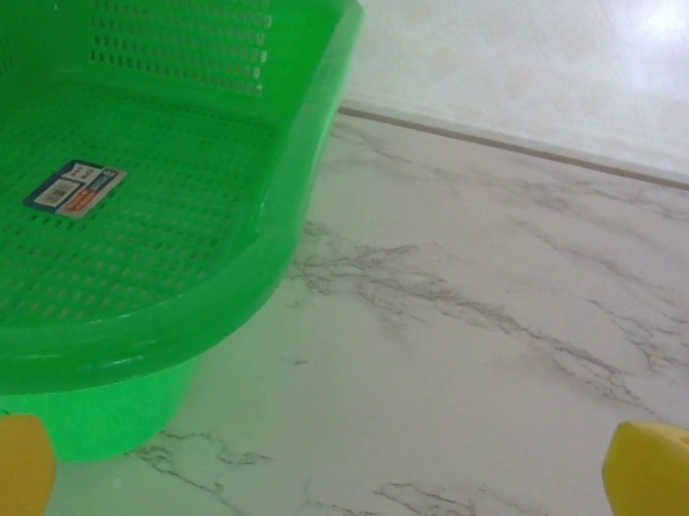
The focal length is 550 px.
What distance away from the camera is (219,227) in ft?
0.990

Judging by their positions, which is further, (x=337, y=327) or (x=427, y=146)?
(x=427, y=146)

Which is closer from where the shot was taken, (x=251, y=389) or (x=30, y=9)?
(x=251, y=389)

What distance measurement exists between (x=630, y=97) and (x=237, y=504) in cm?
42.6

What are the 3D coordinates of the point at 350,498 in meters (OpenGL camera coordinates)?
(0.002, -0.088, -0.196)

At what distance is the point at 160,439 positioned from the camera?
0.200 m

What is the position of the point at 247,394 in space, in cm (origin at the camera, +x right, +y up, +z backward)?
(-4.0, -5.7, -22.4)

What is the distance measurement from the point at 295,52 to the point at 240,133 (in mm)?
70

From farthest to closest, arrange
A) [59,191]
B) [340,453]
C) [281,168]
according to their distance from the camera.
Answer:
1. [59,191]
2. [340,453]
3. [281,168]

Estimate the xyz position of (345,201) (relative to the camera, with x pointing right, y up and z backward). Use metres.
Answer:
(0.001, 0.036, -0.357)

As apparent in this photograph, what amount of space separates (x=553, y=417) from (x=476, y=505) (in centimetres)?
6.4

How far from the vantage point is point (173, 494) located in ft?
0.607

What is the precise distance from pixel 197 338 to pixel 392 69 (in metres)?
0.384

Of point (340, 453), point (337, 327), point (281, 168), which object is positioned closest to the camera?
point (281, 168)

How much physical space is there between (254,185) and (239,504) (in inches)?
8.00

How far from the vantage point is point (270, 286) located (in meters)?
0.141

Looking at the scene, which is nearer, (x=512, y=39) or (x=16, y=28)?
(x=16, y=28)

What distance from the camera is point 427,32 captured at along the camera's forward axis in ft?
1.436

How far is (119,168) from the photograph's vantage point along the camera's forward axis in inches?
12.90

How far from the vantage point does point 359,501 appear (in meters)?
0.196

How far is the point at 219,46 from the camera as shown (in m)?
0.409

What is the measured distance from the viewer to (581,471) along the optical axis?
8.83 inches

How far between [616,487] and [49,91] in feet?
1.377
